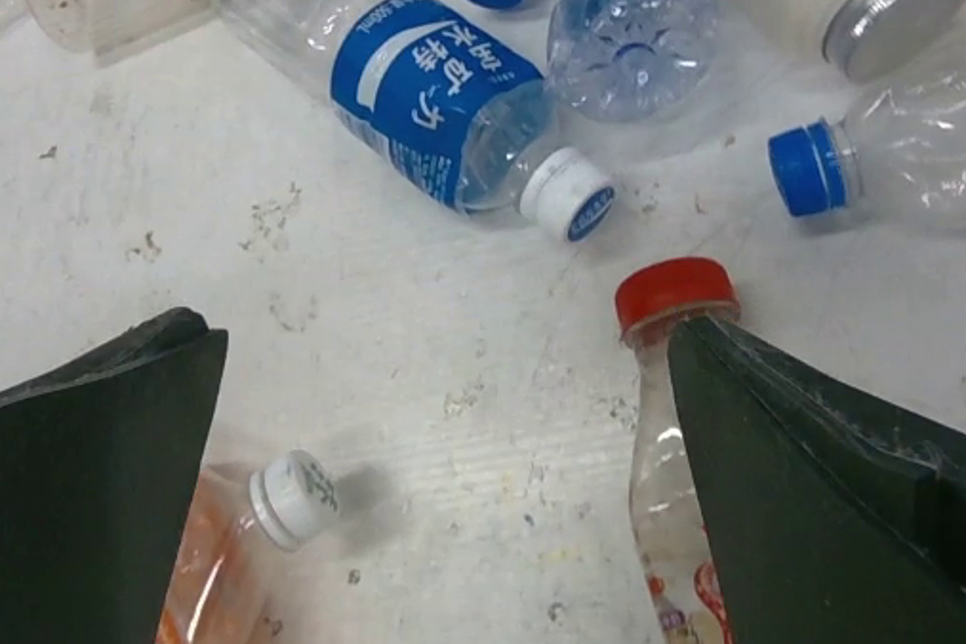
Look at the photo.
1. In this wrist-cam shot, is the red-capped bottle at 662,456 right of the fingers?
yes
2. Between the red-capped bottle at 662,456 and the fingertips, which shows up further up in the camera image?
the fingertips
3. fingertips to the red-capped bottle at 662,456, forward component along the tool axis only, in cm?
2.9
